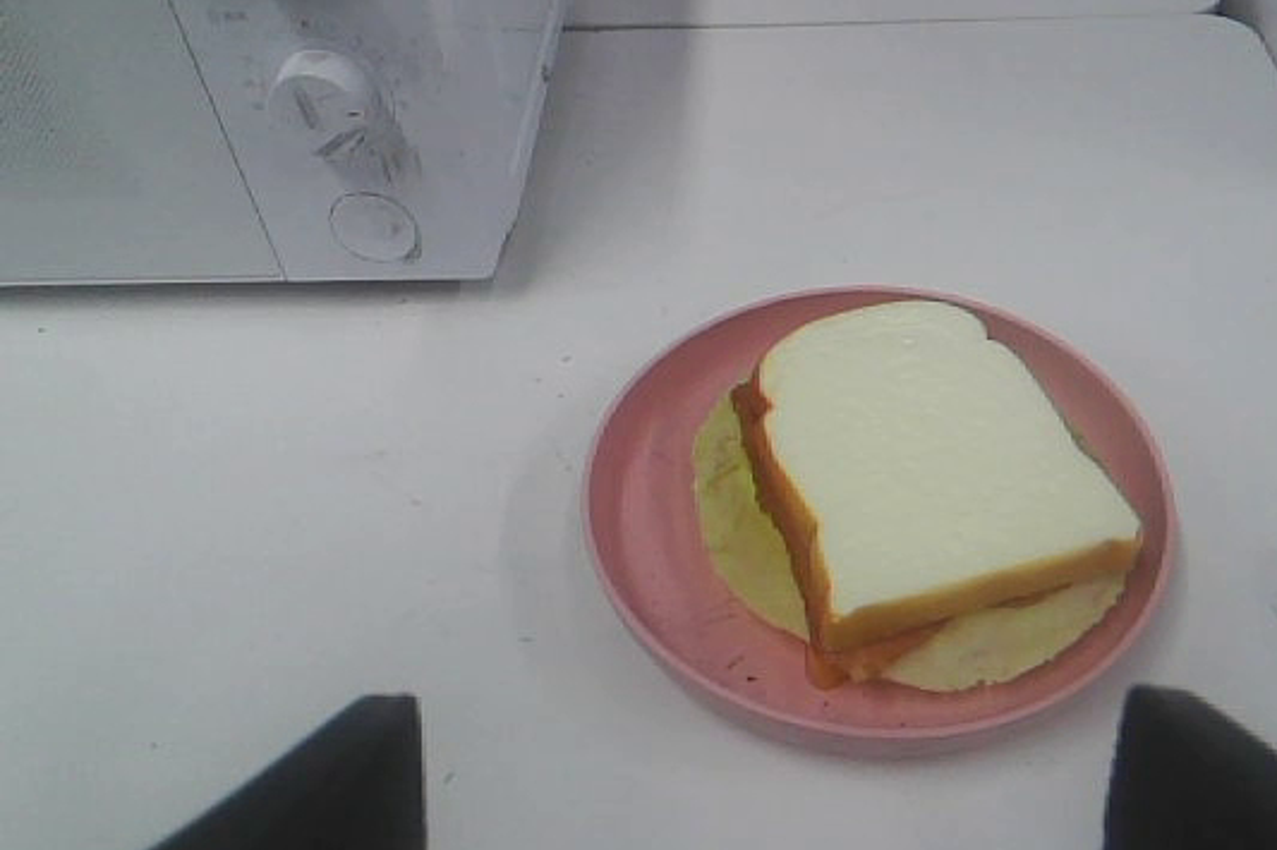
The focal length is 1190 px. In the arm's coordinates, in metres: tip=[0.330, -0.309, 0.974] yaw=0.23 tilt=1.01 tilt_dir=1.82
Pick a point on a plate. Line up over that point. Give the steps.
Plate: at (645, 499)
Where the gripper would land: below the picture
Offset right in the picture ≈ -0.044 m
Offset up in the picture ≈ 0.218 m
Picture right, in the arm's axes = (cos(yaw), sin(yaw)) = (cos(0.23), sin(0.23)) = (0.974, 0.228)
Picture up, in the arm's axes = (-sin(yaw), cos(yaw)) = (-0.228, 0.974)
Move = offset right × picture right + offset up × picture up = -0.044 × (0.974, 0.228) + 0.218 × (-0.228, 0.974) = (-0.093, 0.202) m
New position = tip + move = (0.330, -0.309) + (-0.093, 0.202) = (0.237, -0.107) m
Distance to move = √((-0.093)² + 0.202²) = 0.222 m
Lined up to begin with (within 0.02 m)? 0.222 ≥ 0.02, so no
